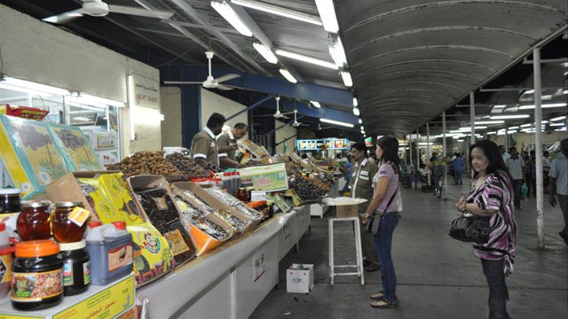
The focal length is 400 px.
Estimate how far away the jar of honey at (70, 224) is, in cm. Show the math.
Opposite edges: (70, 201), (70, 242)
Real span ≈ 13.2 cm
Span in pixels = 242 - 201 = 41 px
Depth = focal length · real span / span in pixels = 400 · 13.2 / 41 = 128.8 cm
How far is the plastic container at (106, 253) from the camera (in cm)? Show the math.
Opposite edges: (108, 223), (108, 284)
Real span ≈ 20.8 cm
Span in pixels = 284 - 223 = 61 px
Depth = focal length · real span / span in pixels = 400 · 20.8 / 61 = 136.4 cm
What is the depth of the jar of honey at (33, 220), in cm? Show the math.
Opposite edges: (34, 200), (34, 240)
Real span ≈ 12.5 cm
Span in pixels = 240 - 200 = 40 px
Depth = focal length · real span / span in pixels = 400 · 12.5 / 40 = 125.0 cm
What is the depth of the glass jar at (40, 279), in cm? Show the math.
Opposite edges: (36, 240), (36, 310)
Real span ≈ 20.1 cm
Span in pixels = 310 - 240 = 70 px
Depth = focal length · real span / span in pixels = 400 · 20.1 / 70 = 114.9 cm
